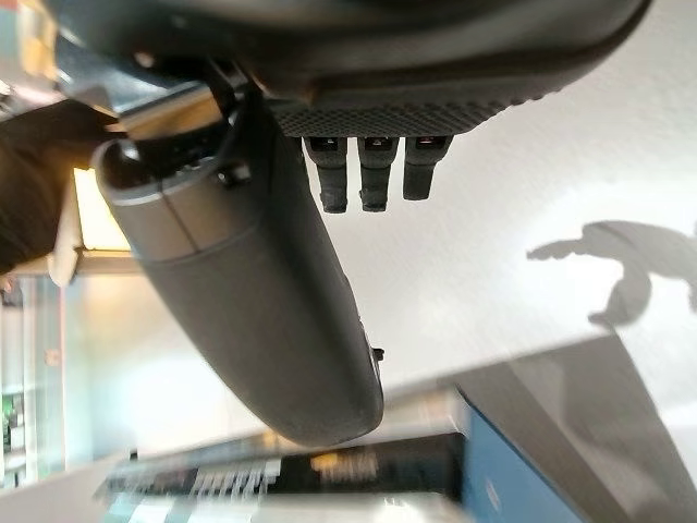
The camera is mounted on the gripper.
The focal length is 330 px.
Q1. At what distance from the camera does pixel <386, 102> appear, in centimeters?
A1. 6.1

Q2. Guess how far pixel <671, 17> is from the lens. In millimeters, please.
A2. 186

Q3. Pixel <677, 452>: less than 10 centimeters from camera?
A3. Nope

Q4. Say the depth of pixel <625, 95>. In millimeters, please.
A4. 197

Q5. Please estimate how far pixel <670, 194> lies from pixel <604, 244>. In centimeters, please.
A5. 4.0

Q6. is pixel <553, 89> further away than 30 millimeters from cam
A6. Yep

